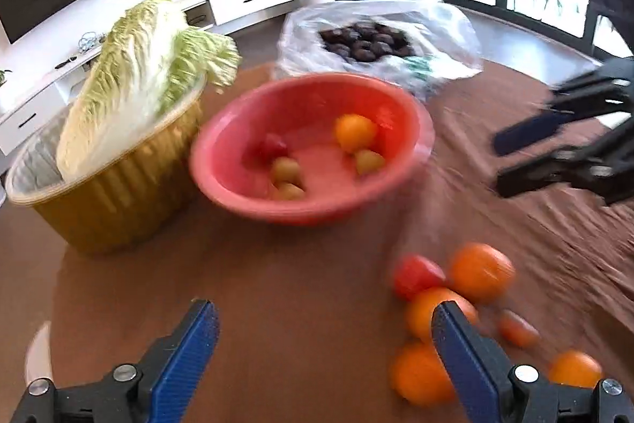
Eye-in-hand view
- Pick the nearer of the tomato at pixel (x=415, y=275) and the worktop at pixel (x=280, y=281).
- Of the worktop at pixel (x=280, y=281) and the tomato at pixel (x=415, y=275), the one nearer the lens is the tomato.
